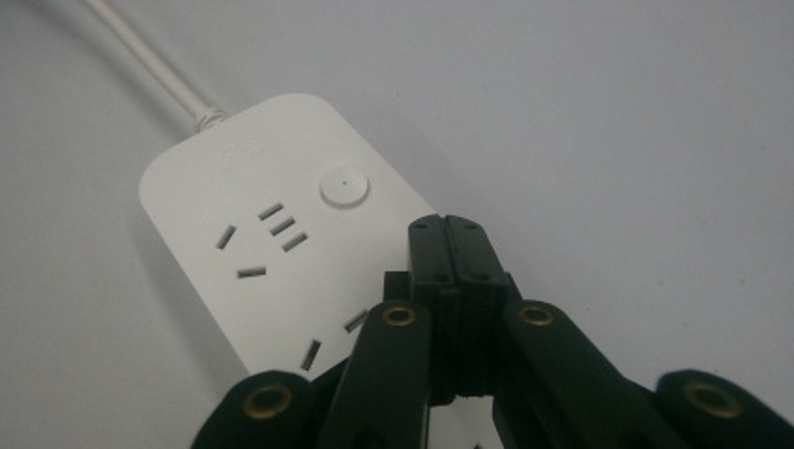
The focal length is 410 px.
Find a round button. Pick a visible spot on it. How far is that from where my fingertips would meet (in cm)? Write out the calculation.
Where the fingertips would meet: at (428, 255), depth ≈ 11.2 cm
Round button: at (345, 182), depth ≈ 12.3 cm
Forward = object depth - fingertip depth = 12.3 - 11.2 = 1.1 cm
Right of the fingertips ≈ -2.4 cm
Down from the fingertips ≈ -2.1 cm
Total distance = sqrt(forward^2 + right^2 + down^2) = sqrt(1.1^2 + (-2.4)^2 + (-2.1)^2) = 3.4 cm
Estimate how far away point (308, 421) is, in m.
0.06
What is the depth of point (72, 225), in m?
0.15
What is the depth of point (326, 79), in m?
0.19
